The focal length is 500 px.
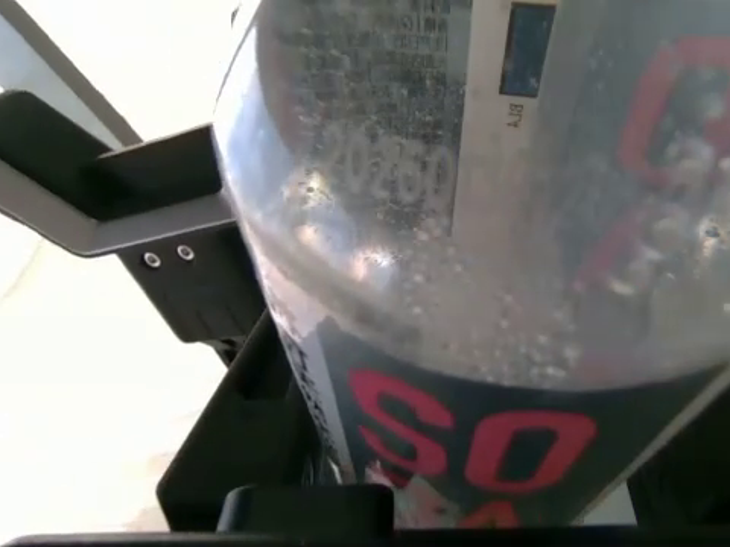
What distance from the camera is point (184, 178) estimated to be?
10.08 inches

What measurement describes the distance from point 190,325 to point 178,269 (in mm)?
42

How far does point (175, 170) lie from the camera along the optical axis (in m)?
0.258

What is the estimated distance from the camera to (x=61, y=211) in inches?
10.36

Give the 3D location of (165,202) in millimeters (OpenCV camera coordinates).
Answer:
(-101, -36, 262)

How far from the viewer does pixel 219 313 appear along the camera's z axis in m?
0.292

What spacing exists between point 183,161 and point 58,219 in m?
0.069

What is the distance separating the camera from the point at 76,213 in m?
0.266

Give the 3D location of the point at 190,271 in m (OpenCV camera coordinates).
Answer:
(-0.092, -0.001, 0.274)

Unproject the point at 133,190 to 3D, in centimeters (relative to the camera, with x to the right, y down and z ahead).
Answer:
(-12.0, -4.3, 26.9)

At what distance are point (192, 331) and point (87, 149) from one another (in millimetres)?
114

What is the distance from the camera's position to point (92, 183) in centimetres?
27.4

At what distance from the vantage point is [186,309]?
0.292 metres

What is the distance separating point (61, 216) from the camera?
0.862 feet

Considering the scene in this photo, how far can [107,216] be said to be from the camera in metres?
0.270
